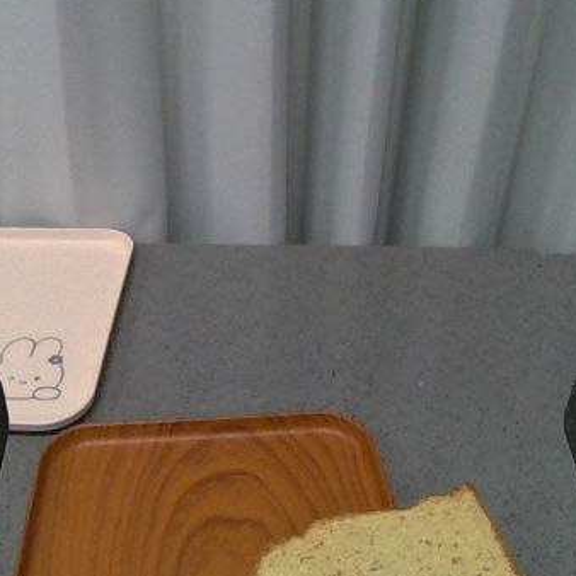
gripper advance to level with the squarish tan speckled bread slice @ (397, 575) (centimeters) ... 13.8
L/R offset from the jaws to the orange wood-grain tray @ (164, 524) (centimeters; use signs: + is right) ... -4.0
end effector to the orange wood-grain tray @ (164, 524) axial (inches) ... 7.4
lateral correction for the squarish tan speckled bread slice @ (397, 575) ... right
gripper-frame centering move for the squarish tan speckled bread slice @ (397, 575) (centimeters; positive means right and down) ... [8.4, 25.2]
